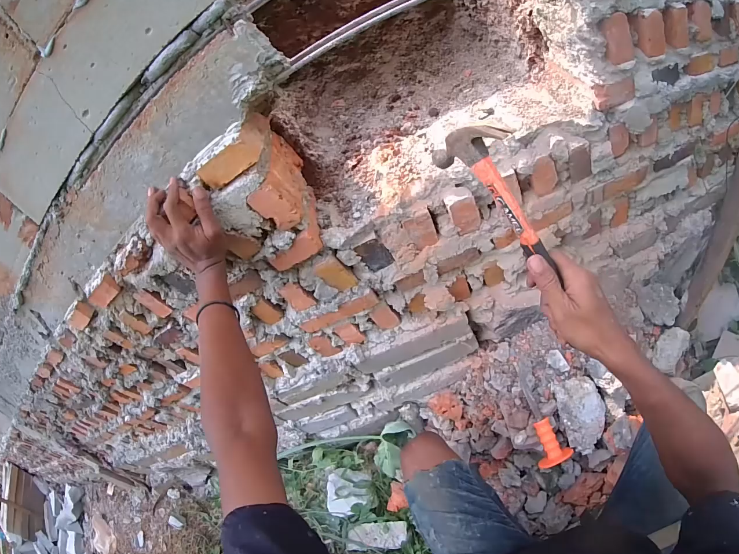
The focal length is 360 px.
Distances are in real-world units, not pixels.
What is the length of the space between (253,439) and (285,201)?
290mm

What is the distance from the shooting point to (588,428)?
1.789 ft

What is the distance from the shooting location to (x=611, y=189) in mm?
509

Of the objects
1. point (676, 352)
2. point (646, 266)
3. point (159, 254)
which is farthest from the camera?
point (646, 266)

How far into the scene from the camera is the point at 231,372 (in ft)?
1.151

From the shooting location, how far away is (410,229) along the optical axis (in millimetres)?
531

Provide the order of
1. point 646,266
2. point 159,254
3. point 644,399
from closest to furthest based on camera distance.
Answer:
point 644,399 → point 159,254 → point 646,266

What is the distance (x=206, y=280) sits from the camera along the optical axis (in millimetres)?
441

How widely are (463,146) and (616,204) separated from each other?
447mm

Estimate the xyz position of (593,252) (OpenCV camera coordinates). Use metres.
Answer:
(0.454, -0.057, 0.619)

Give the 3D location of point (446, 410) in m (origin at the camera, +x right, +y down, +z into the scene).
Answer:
(0.189, 0.329, 0.823)

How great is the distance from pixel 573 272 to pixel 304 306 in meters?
0.444

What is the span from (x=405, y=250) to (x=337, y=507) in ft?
2.486

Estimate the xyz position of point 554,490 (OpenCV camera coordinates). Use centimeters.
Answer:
(41.4, 47.7, 61.5)

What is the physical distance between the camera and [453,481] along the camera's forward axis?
20.46 inches

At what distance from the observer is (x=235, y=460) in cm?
27.3

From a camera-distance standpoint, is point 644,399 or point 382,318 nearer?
point 644,399

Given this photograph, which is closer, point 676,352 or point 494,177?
point 494,177

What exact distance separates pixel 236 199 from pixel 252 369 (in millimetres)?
214

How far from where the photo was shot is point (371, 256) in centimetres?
56.4

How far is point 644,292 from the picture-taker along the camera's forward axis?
64.4 cm

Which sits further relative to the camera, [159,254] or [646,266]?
[646,266]

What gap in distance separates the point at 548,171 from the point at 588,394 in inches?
16.47
